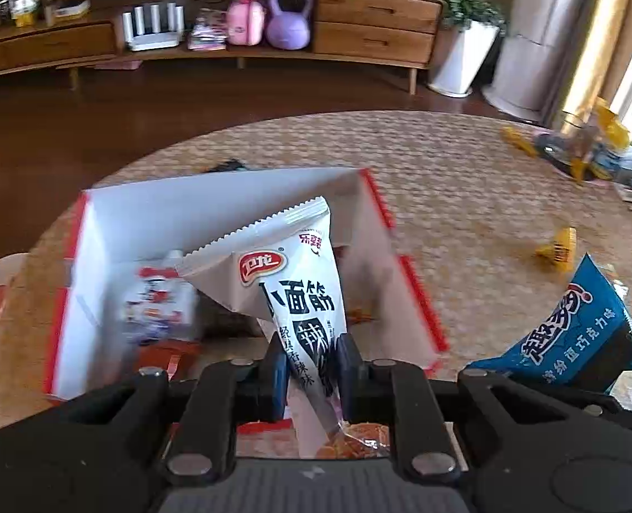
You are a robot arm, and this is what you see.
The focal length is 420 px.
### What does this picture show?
A black gripper is holding a white snack packet above an open box on a round table in a home.

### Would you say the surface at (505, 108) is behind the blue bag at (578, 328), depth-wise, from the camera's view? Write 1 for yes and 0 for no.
1

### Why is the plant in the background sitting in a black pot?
The pot is actually white.

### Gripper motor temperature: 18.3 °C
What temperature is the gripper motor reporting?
The gripper motor is reporting 18.3 °C.

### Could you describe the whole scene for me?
A black two-fingered gripper holds a white snack packet with Chinese writing over an open white box with red edges, which has other items inside. The box sits on a round table with a patterned top, alongside a blue and black packet and some yellow wrappers. Behind it are a dark wooden floor, a low wooden cabinet with things on it, and a potted plant.

